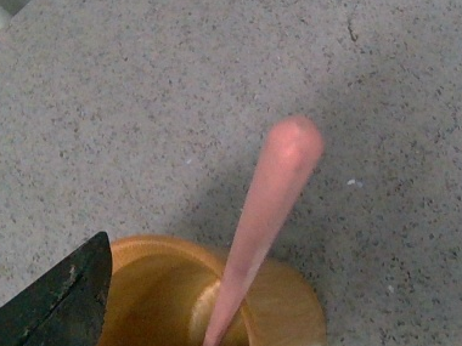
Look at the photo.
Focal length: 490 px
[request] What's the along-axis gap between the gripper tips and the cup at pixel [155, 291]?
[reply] Around 73 millimetres forward.
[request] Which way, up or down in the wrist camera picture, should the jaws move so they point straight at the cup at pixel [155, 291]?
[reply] Camera frame says down.
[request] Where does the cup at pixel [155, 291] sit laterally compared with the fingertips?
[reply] Probably 54 millimetres to the left.
